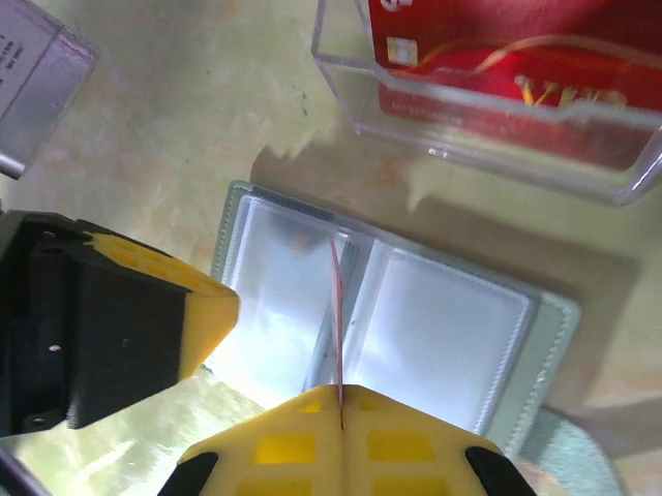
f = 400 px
**What's the z-distance of the point at (222, 151) from the camera (millimeters)? No need to be exact.**
About 210 mm.

**What's the z-distance of the point at (279, 86) from the camera (millimeters)? No need to be exact.**
About 190 mm.

**What's the z-distance of the point at (626, 82) from the camera (millimeters)? No need to be exact.**
About 102 mm.

**What's the z-distance of the point at (334, 176) from the camera (millimeters)? No need to be exact.**
About 180 mm.

**What's the z-distance of the point at (400, 441) from the camera (millimeters)? No need to be exact.**
About 71 mm.

**What's the z-distance of the point at (124, 213) from the camera (millimeters)? No need to be exact.**
About 253 mm.

**Estimate how far from the lens the point at (116, 91) is. In millimeters, please. No need to be exact.**
About 248 mm.

**Estimate the distance that separates the point at (400, 441) and the point at (222, 151). In millimeters, please. No need to be exact.**
About 178 mm.

